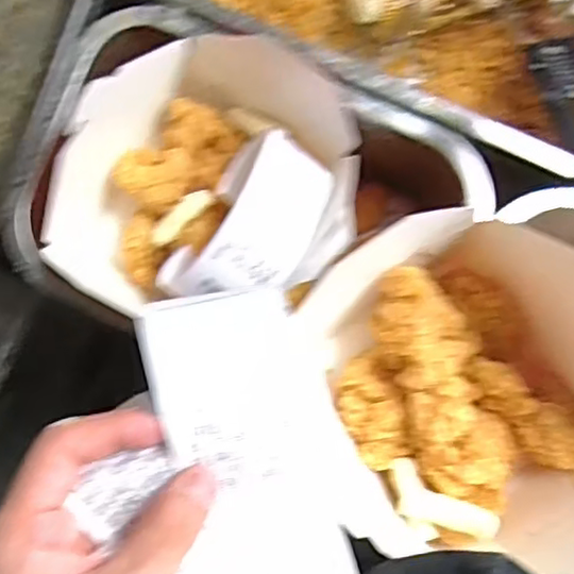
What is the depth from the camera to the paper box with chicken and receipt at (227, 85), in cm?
50.0
